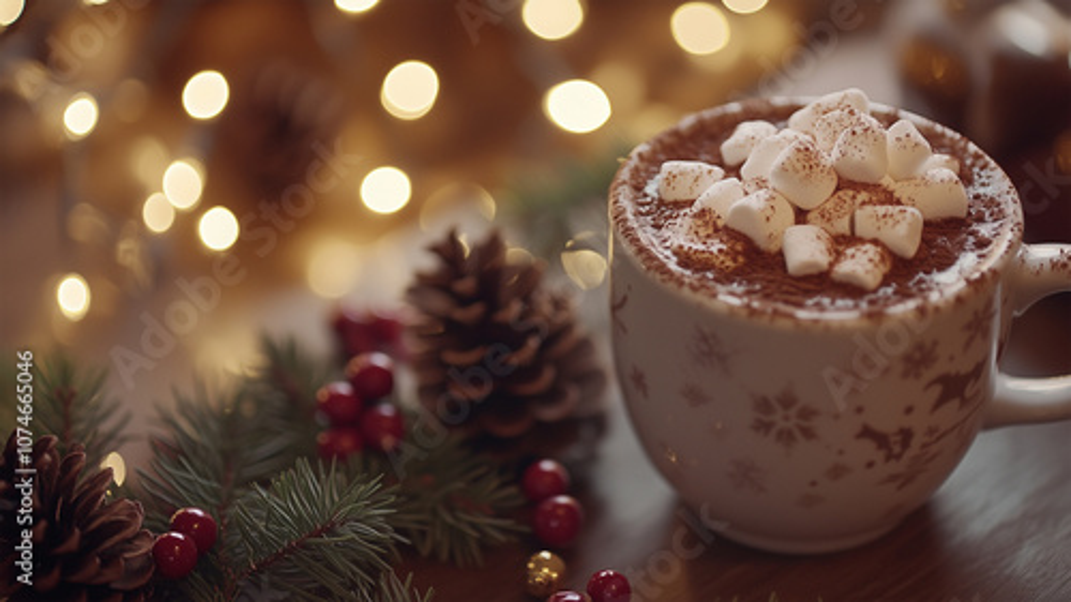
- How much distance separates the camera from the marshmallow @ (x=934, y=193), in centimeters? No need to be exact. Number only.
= 39
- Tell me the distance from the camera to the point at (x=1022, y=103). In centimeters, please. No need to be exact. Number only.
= 46
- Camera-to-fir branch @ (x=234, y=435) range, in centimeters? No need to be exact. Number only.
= 44
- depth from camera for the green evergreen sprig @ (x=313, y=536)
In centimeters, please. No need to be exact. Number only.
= 40
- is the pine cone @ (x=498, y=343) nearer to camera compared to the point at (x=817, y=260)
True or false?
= false
